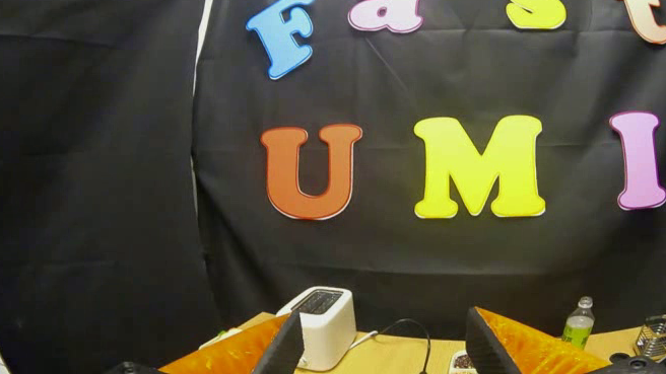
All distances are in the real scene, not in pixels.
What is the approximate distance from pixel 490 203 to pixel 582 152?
283 millimetres

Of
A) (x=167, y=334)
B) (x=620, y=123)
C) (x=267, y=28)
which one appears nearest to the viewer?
(x=620, y=123)

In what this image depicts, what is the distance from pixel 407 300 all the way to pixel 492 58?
0.760 metres

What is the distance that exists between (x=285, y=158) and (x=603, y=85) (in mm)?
907

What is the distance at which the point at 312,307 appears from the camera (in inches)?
24.85

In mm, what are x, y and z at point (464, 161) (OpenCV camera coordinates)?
(317, -69, 738)

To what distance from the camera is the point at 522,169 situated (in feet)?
2.247

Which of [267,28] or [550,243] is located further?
[267,28]

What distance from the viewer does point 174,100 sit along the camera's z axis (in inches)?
35.84

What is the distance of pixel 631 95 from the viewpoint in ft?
1.813

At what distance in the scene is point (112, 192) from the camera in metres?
0.746

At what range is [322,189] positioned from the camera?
2.872 feet

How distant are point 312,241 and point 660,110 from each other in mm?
1066

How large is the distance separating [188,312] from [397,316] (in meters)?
0.645

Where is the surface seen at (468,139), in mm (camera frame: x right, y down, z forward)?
(328, -133, 734)

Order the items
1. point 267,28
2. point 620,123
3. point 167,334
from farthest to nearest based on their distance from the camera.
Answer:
1. point 267,28
2. point 167,334
3. point 620,123

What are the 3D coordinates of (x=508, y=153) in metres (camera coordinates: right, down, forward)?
(0.419, -0.091, 0.696)

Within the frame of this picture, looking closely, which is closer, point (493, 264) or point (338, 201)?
point (493, 264)

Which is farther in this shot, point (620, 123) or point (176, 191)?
point (176, 191)

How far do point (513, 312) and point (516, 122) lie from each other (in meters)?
0.563

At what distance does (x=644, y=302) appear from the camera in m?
0.535

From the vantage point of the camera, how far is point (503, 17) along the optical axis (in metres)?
0.679

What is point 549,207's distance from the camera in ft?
2.154
